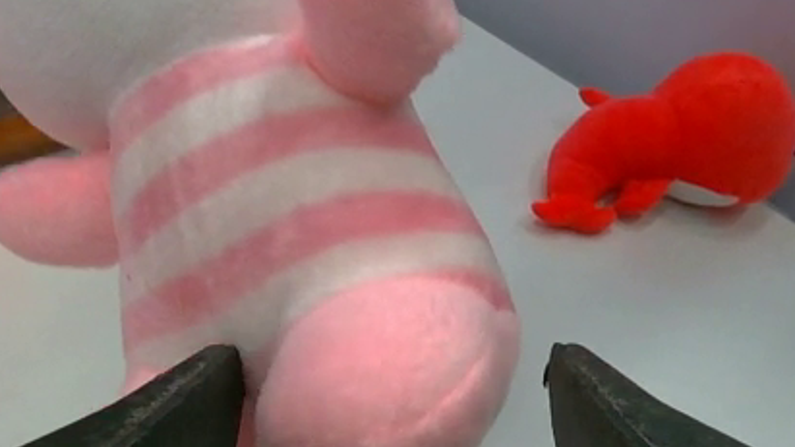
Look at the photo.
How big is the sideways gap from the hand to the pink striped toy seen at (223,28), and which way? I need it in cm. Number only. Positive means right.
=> -3.2
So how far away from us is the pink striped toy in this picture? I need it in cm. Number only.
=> 14.3
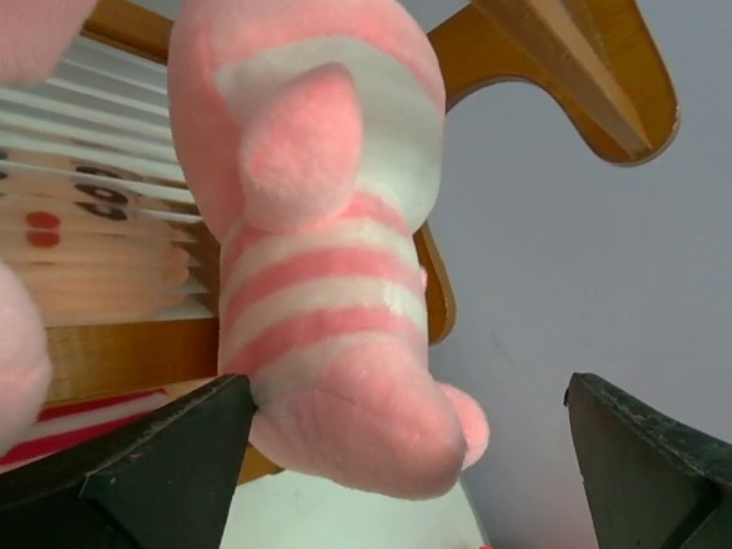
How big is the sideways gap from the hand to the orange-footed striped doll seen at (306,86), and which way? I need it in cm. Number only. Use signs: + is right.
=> -2.4
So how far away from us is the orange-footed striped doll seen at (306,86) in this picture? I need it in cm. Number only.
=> 13.7
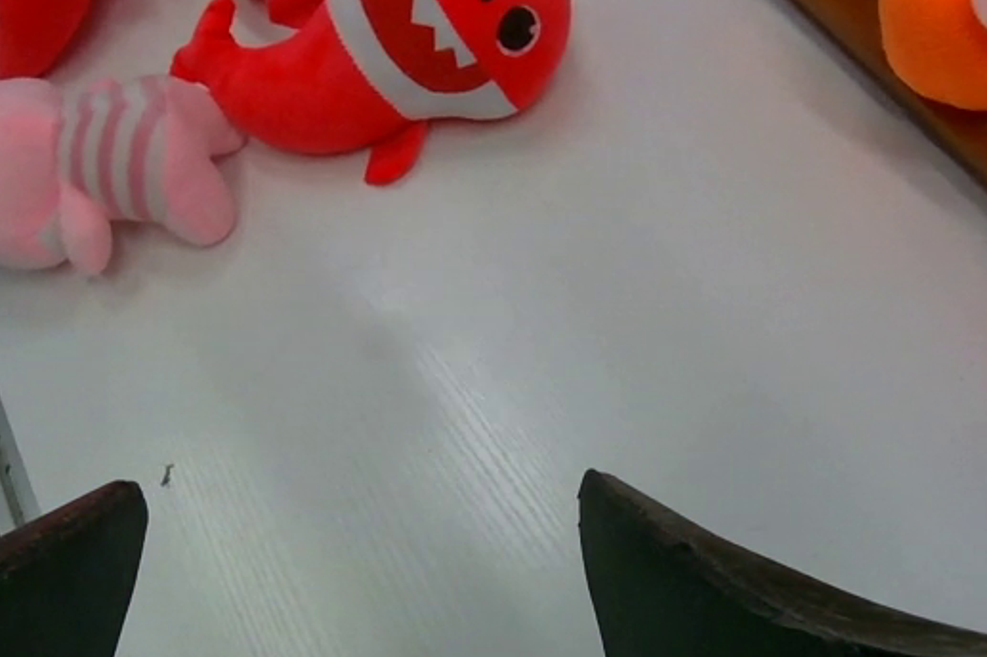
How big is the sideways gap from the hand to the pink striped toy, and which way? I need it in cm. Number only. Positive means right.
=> -18.7
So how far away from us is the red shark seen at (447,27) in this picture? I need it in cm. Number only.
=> 36.8
